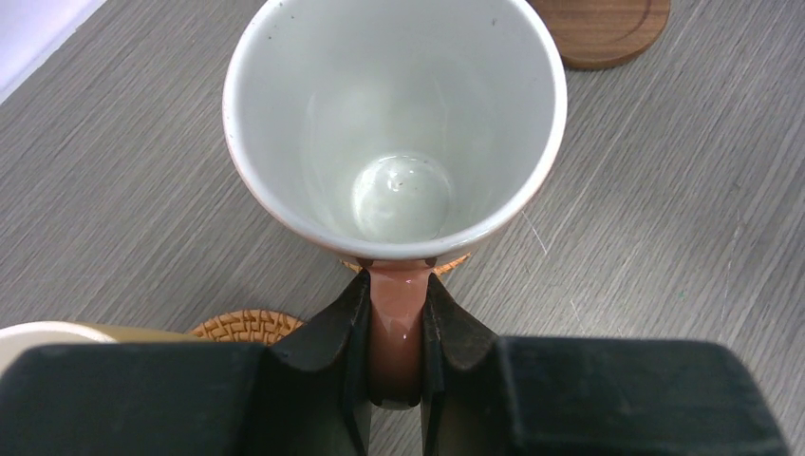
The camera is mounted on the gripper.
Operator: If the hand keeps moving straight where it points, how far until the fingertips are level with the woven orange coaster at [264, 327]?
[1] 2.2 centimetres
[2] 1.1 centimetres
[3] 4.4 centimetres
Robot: 2
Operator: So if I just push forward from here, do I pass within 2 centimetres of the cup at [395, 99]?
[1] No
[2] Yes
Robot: 1
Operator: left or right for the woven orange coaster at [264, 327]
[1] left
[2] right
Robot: 1
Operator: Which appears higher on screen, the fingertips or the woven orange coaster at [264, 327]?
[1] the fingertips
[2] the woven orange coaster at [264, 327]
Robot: 1
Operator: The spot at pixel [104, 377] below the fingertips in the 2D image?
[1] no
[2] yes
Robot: 2
